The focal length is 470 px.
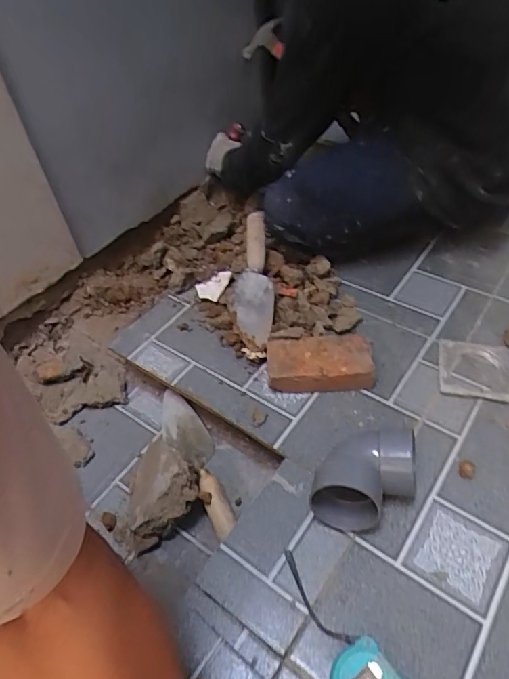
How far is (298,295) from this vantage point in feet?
2.593

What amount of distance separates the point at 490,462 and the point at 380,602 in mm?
234

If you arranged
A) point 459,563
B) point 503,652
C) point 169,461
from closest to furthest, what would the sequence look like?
point 503,652
point 459,563
point 169,461

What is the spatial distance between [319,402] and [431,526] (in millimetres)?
221

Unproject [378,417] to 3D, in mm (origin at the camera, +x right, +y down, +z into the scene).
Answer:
(175, 111, 668)

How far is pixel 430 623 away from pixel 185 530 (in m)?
0.332

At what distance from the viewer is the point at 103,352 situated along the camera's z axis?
2.979 feet

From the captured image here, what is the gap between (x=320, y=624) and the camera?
0.506 m

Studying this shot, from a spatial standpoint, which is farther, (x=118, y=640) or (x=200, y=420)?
(x=200, y=420)

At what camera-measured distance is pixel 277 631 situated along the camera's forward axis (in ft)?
1.657

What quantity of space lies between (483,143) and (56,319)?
2.792ft

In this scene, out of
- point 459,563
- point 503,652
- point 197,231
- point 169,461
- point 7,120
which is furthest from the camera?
point 197,231

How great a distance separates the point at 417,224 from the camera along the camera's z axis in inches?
34.99

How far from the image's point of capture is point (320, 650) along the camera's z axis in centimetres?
48.9

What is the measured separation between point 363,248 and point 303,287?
0.134m

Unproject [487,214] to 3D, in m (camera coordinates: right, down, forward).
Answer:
(0.431, -0.232, 0.871)

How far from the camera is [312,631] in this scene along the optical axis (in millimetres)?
503

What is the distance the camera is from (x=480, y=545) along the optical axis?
545mm

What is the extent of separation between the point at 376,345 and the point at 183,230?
0.582 metres

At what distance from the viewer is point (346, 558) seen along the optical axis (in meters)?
0.546

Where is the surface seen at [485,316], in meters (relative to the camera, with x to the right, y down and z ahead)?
(0.385, -0.039, 0.782)

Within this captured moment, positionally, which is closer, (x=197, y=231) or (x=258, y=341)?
(x=258, y=341)

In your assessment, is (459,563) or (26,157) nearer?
(459,563)
